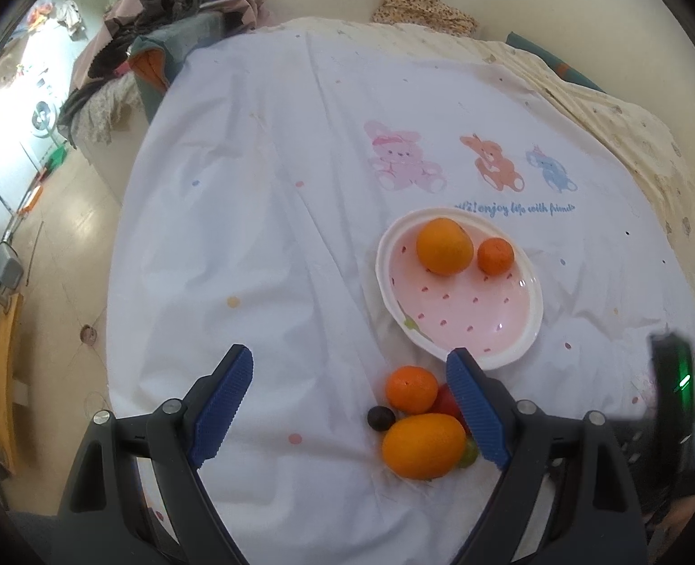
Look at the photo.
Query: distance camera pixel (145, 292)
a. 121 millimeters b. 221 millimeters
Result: b
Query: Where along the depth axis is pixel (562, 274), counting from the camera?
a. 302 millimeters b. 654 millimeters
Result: a
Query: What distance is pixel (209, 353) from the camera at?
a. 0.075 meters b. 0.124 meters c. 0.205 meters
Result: c
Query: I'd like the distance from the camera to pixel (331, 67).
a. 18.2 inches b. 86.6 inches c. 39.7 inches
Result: a
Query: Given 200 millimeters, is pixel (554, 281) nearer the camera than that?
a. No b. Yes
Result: a
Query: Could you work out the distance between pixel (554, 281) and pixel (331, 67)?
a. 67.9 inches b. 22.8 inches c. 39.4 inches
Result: b
